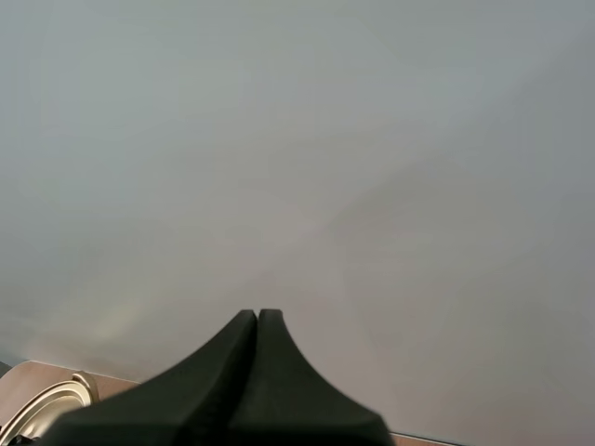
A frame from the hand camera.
distance from camera to the spot at column 110, row 304?
1) 22.3 cm
2) 45.4 cm
3) 188.0 cm
4) 92.3 cm
2
What's the distance from my viewpoint to the spot at column 438, row 39?
1) 53.4 cm
2) 11.3 cm
3) 19.0 cm
4) 31.8 cm
3
How far does the camera sit from the spot at column 173, row 46?
1) 23.6 cm
2) 49.2 cm
3) 11.4 cm
4) 102.3 cm
1
Need the closer of the spot at column 323, row 149 and the spot at column 301, row 314 to the camera.
1) the spot at column 301, row 314
2) the spot at column 323, row 149
2
